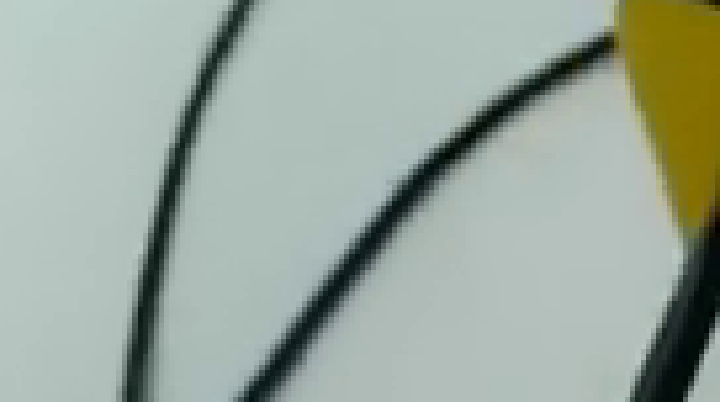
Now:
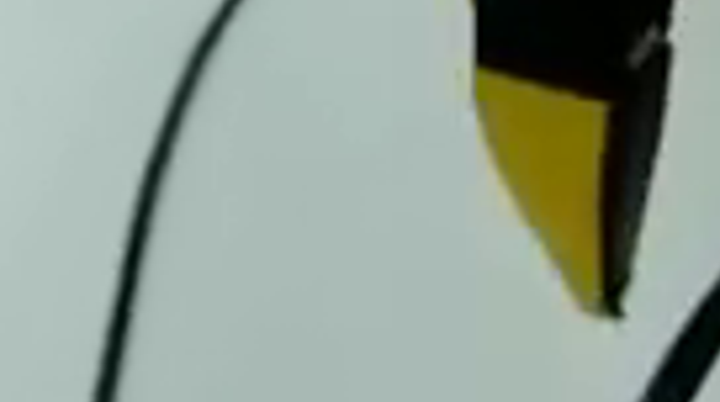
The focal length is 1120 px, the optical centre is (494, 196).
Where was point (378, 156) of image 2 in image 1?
[407, 129]
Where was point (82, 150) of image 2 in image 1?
[101, 87]
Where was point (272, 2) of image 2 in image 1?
out of view
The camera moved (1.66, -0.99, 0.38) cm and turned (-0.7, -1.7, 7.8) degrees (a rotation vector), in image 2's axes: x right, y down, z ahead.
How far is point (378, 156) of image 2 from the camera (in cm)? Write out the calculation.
Same point in image 1: (407, 129)
Lens distortion: small
With the camera's turn undone = (407, 129) rotated by (0.7, 1.7, -7.8) degrees = (431, 126)
Disparity in x = 431 - 378 = 53 px
Pixels from centre = 431 - 494 = -63 px
Depth = (focal length * move right - pixels from centre * move ahead) / disparity = (1120 * 1.66 - (-63) * 0.38) / 53 = (1859.2 - (-23.94)) / 53 = 1883.14 / 53 = 35.5 cm
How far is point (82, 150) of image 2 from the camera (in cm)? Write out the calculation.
Same point in image 1: (101, 87)
Lens distortion: too large to triangulate
Depth by eye ≈ 43.1 cm
